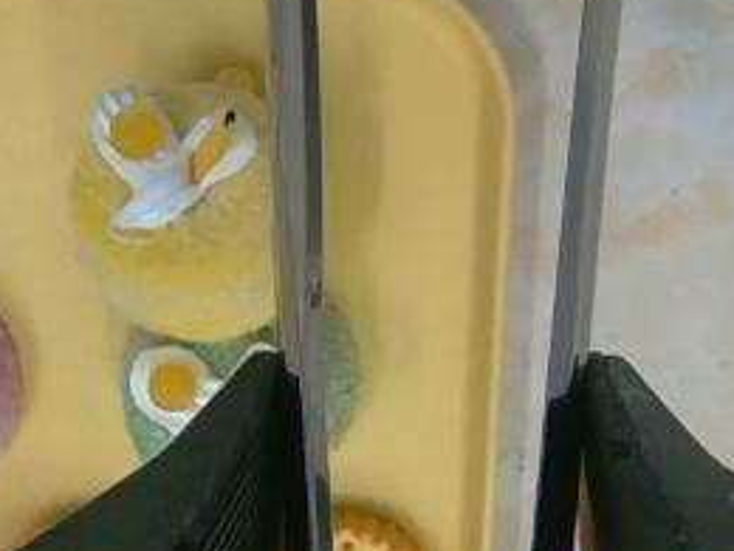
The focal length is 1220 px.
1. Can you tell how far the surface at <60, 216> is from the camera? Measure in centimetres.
28.9
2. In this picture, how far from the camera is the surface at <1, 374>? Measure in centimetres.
29.3
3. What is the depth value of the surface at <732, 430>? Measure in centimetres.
29.2
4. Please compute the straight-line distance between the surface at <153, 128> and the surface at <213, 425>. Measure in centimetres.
13.2
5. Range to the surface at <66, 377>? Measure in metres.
0.301
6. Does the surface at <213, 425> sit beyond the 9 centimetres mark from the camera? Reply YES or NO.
YES
